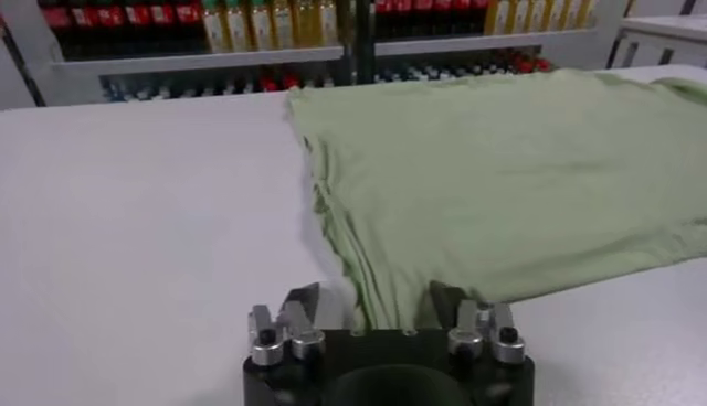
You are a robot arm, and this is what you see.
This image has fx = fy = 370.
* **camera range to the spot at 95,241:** 11.9 in
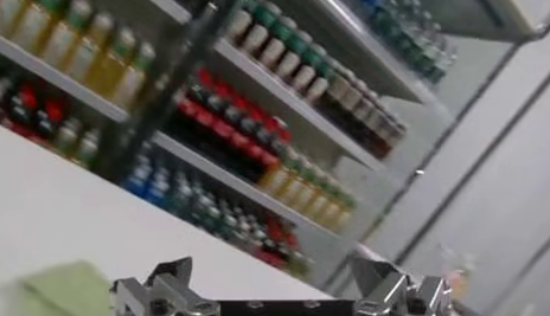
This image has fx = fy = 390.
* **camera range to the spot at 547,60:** 103.9 in
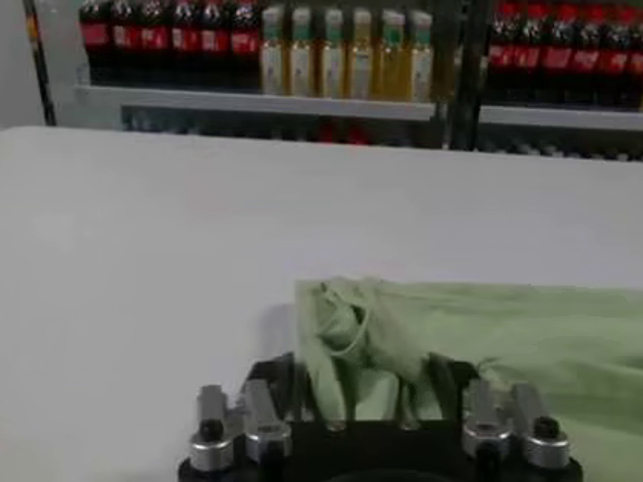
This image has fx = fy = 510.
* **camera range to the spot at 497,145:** 58.3 in
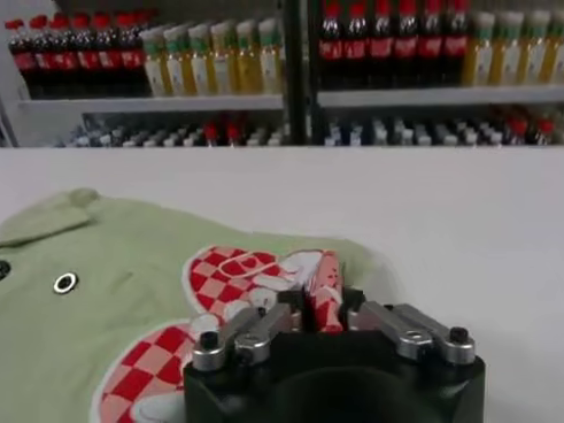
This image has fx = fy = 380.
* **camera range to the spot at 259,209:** 14.3 in
